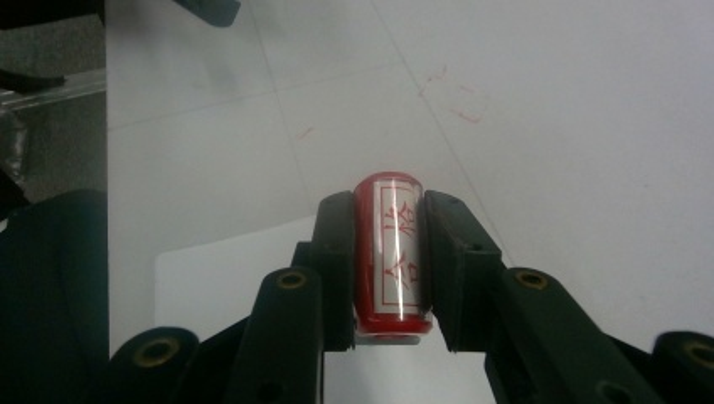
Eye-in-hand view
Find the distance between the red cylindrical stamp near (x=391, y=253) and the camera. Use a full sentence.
The distance between the lens and the red cylindrical stamp near (x=391, y=253) is 9.1 centimeters.
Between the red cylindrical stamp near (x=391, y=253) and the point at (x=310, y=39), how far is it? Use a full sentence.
A string stretched from the point at (x=310, y=39) to the red cylindrical stamp near (x=391, y=253) would measure 21.9 centimeters.
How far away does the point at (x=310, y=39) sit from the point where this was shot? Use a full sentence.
From the viewpoint of this photo, the point at (x=310, y=39) is 26.3 centimeters away.
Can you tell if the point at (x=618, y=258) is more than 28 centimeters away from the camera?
nope
